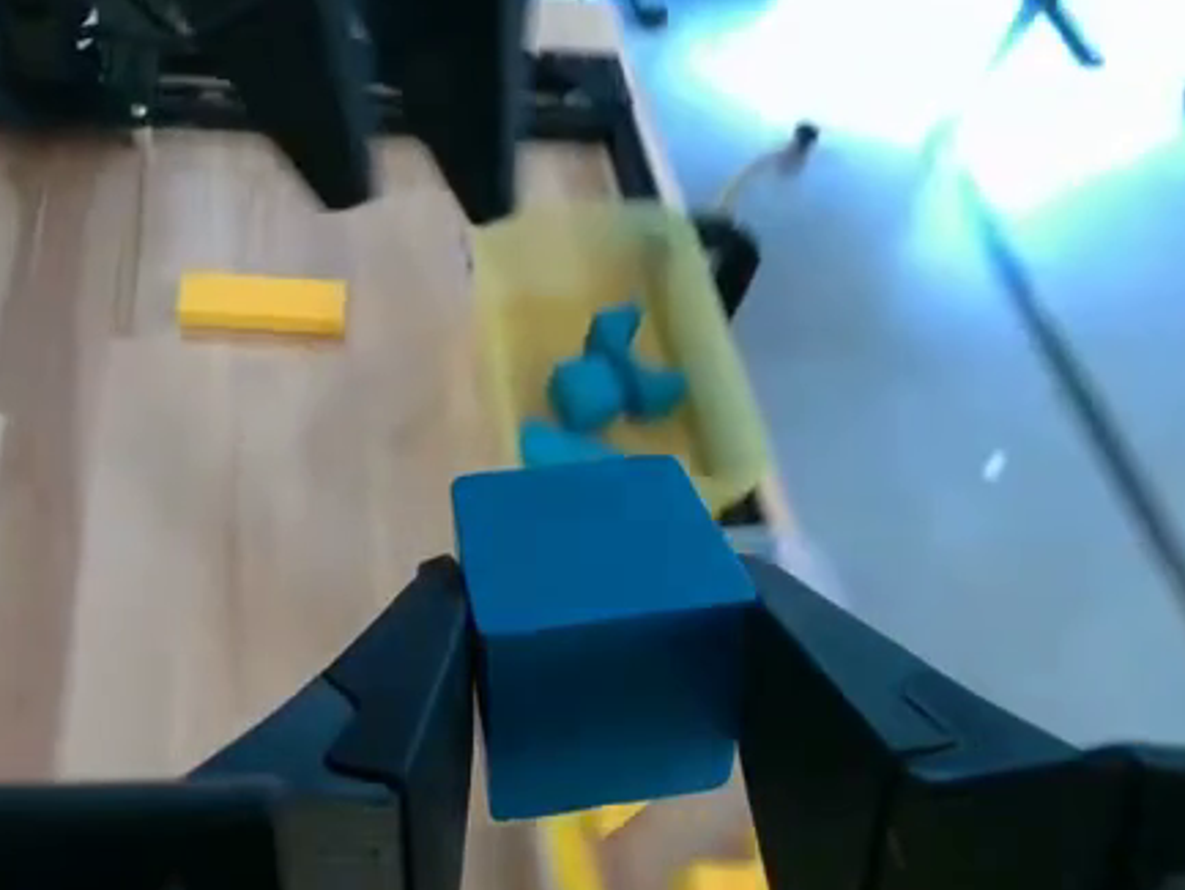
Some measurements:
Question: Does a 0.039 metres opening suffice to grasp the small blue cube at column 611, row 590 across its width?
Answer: Yes.

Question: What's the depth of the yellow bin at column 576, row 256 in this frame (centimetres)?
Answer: 58.4 centimetres.

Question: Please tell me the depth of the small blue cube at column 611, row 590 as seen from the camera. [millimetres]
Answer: Approximately 93 millimetres.

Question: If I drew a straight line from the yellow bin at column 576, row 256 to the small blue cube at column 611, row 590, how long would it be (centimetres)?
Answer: My estimate is 51.2 centimetres.

